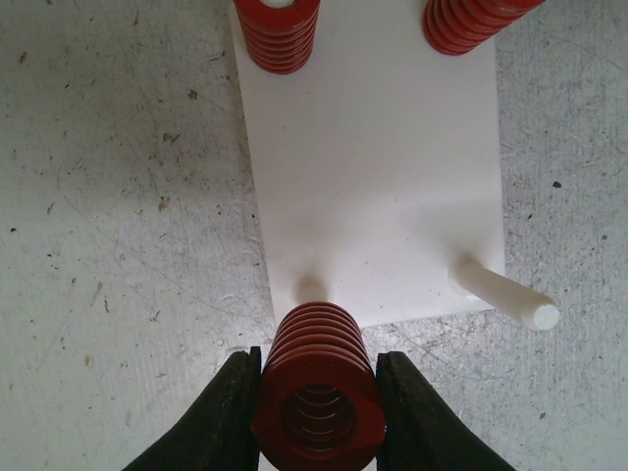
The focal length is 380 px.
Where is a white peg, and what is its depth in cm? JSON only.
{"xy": [526, 304], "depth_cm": 13.7}
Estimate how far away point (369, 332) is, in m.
0.210
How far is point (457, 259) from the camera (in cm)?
19.1
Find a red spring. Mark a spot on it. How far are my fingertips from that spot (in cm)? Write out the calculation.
Where the fingertips would meet: pixel (323, 374), depth ≈ 9.5 cm
Red spring: pixel (319, 416), depth ≈ 9.5 cm
Ahead = object depth − fingertip depth = 9.5 − 9.5 = 0.0 cm
Right of the fingertips ≈ -0.1 cm
Down from the fingertips ≈ 1.0 cm
Straight-line distance = √(ahead² + right² + down²) = √(0.0² + (-0.1)² + 1.0²) = 1.0 cm
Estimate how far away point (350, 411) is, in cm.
9.1
